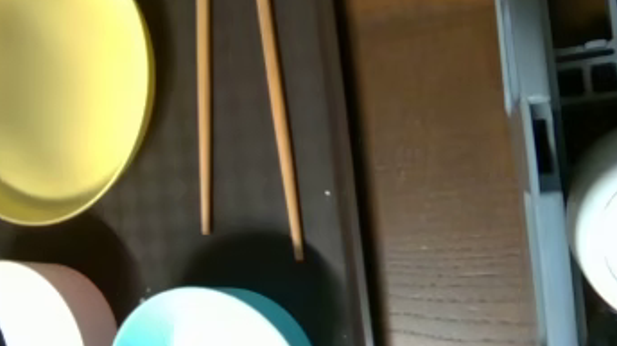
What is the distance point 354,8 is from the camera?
30.8 centimetres

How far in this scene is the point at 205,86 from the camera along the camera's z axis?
332 millimetres

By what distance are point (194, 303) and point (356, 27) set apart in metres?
0.18

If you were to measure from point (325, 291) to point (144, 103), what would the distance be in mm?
148

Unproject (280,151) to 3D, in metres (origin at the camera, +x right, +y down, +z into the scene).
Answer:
(-0.016, -0.012, 0.320)

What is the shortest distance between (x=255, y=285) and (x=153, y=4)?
17.9cm

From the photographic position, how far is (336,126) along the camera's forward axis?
1.018 feet

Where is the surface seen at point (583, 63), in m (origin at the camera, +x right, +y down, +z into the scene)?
(0.120, -0.048, 0.258)

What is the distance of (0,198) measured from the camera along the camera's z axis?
1.259 feet

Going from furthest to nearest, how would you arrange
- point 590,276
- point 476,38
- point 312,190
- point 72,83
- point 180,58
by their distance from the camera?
1. point 72,83
2. point 180,58
3. point 312,190
4. point 476,38
5. point 590,276

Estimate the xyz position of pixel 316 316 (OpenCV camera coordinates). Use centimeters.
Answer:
(0.4, 7.8, 32.1)

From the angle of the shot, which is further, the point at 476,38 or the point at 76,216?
the point at 76,216

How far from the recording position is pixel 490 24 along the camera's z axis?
0.28m

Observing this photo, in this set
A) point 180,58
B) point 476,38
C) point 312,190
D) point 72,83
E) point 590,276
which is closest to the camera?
point 590,276

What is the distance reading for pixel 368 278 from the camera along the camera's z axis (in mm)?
312

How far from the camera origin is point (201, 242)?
0.34 meters

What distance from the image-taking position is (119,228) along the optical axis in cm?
36.2

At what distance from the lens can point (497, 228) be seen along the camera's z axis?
288 mm

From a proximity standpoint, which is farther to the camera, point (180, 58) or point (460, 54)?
point (180, 58)

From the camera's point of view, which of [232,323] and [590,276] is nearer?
[590,276]

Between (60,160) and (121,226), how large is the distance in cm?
6.3

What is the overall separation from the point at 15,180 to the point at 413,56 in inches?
10.89

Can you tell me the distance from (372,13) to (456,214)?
0.368 feet
